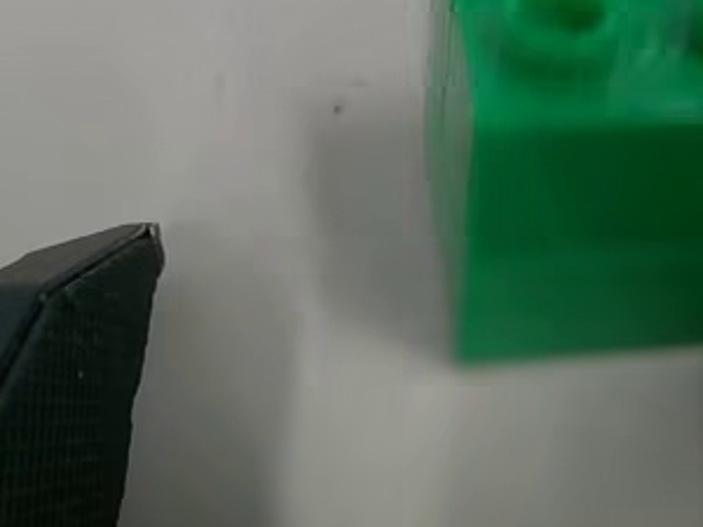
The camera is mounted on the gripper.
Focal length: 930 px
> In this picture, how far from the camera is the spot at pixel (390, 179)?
Approximately 11 cm.
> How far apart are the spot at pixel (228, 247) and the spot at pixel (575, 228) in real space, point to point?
Roughly 4 cm in a straight line.
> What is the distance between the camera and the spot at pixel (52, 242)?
Approximately 11 cm.
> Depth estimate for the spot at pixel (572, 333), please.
Approximately 9 cm.
